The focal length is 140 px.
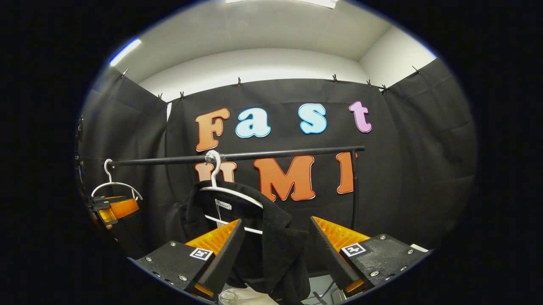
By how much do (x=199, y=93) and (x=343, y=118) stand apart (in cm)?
128.9

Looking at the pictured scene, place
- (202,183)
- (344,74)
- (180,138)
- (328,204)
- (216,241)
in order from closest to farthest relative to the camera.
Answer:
(216,241), (202,183), (328,204), (180,138), (344,74)

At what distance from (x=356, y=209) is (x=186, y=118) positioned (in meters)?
1.345

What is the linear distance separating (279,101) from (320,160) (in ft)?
1.881

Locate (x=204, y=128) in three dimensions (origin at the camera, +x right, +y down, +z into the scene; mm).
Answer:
(-537, -244, 945)

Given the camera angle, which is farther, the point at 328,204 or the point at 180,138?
the point at 180,138

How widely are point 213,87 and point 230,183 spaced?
118.5 centimetres

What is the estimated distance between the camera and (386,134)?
0.884 metres

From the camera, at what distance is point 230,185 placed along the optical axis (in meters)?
0.315

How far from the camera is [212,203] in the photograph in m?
0.325

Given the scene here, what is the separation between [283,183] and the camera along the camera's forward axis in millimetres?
846

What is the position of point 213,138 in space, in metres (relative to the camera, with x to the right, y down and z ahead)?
(-0.438, -0.145, 0.927)

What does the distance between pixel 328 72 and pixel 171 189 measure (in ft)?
6.452

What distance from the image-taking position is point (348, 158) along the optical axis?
85.7cm

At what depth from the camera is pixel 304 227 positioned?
82.2cm

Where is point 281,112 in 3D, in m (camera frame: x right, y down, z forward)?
(0.059, -0.359, 0.937)

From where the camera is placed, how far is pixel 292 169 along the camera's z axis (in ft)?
2.805

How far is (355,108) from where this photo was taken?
921 mm

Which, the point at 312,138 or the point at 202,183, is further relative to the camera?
the point at 312,138

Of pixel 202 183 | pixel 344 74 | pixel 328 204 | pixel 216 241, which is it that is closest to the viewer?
pixel 216 241

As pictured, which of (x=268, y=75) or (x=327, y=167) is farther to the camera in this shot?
(x=268, y=75)

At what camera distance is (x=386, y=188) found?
0.825 m

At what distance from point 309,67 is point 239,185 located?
1.459 m
